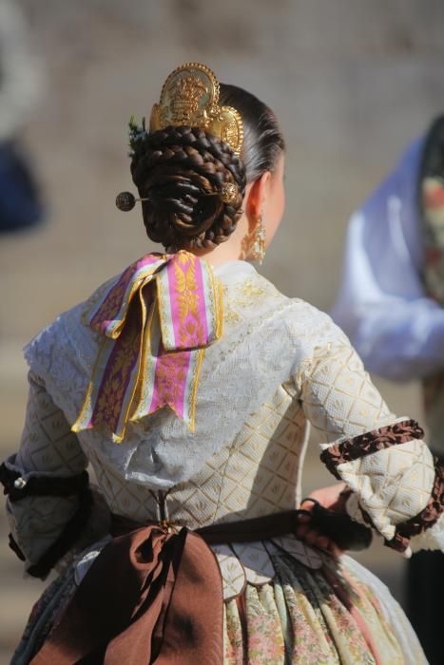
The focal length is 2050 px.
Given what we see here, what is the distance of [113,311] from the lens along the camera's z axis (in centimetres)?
319

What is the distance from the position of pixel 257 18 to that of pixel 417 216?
36.3 feet

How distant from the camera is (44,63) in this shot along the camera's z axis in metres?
16.9

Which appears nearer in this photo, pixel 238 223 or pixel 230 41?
pixel 238 223

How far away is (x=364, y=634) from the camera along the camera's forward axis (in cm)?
319

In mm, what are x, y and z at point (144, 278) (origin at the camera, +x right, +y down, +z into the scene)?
(-120, -83, 3174)

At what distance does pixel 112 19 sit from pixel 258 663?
14.3 meters

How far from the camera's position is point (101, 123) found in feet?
55.8

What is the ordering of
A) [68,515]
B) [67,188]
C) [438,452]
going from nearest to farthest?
1. [68,515]
2. [438,452]
3. [67,188]

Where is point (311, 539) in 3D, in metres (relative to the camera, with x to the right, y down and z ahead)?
(0.15, 0.34, 3.34)

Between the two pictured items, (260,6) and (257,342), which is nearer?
(257,342)

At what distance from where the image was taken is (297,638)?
3062mm

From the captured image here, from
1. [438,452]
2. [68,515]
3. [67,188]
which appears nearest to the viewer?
[68,515]

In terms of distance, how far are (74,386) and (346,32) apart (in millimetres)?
14203

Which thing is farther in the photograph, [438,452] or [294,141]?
[294,141]

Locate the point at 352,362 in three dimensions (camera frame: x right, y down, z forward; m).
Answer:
(0.19, 0.04, 3.06)

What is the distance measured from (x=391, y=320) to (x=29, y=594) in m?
2.79

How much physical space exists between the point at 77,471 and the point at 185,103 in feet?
2.40

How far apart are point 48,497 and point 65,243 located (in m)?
12.9

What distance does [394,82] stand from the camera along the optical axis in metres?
17.1

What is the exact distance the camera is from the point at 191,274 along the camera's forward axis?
10.3 ft

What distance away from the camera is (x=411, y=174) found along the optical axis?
623 centimetres

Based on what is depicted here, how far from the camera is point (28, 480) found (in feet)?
11.5
